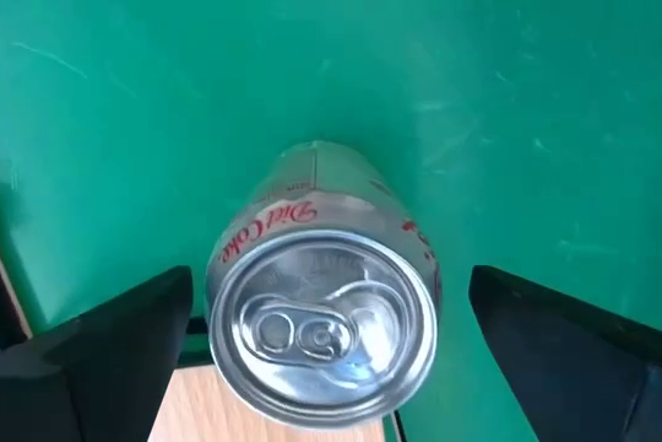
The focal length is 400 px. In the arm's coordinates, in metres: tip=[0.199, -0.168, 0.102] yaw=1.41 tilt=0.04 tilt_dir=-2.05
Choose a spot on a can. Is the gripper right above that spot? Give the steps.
Can: pixel (325, 286)
Where the gripper would land: (344, 290)
Error right in the image ≈ -0.005 m
Error up in the image ≈ 0.008 m
Image right, in the arm's axes = (cos(yaw), sin(yaw)) = (cos(1.41), sin(1.41)) = (0.160, 0.987)
Image up, in the arm's axes = (-sin(yaw), cos(yaw)) = (-0.987, 0.160)
Move = error right × image right + error up × image up = -0.005 × (0.160, 0.987) + 0.008 × (-0.987, 0.160) = (-0.009, -0.004) m
Target = tip + move = (0.199, -0.168) + (-0.009, -0.004) = (0.190, -0.172) m
Length of the move = √((-0.009)² + (-0.004)²) = 0.010 m
Lined up (within 0.02 m)? 0.010 < 0.02, so yes
